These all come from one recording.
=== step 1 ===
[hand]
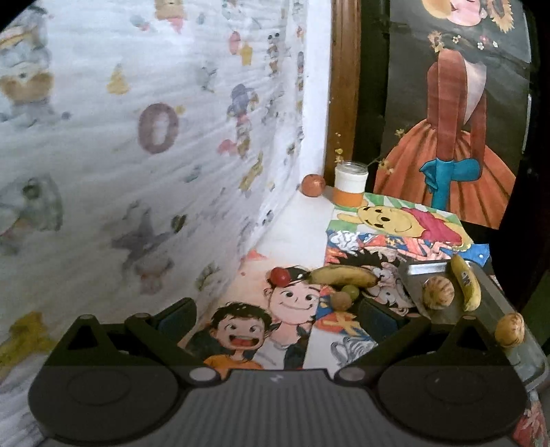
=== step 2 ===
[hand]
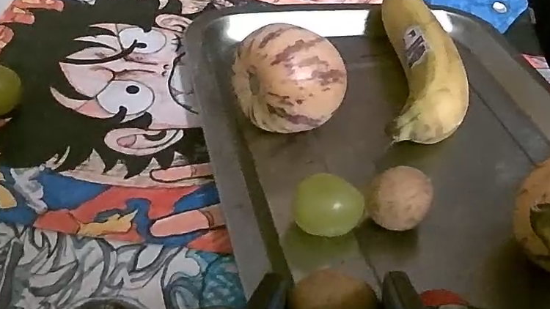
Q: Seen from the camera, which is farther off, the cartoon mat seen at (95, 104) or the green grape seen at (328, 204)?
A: cartoon mat
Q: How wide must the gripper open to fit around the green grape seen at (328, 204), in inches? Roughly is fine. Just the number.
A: 1
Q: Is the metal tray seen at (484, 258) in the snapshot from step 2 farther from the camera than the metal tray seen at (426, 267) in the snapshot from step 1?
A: no
